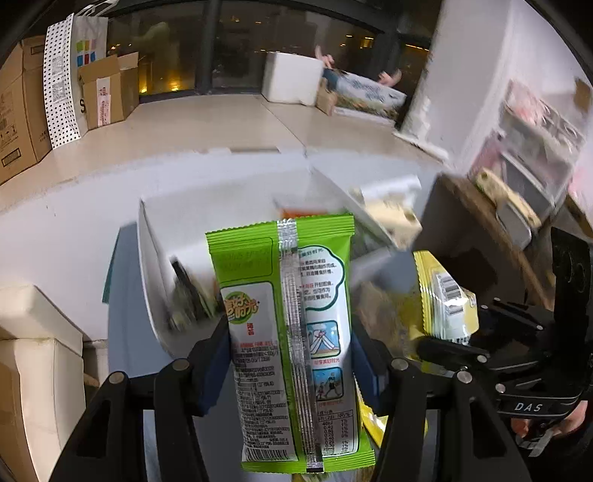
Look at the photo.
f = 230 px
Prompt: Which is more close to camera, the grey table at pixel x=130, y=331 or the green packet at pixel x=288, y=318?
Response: the green packet

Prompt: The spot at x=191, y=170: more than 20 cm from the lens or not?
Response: yes

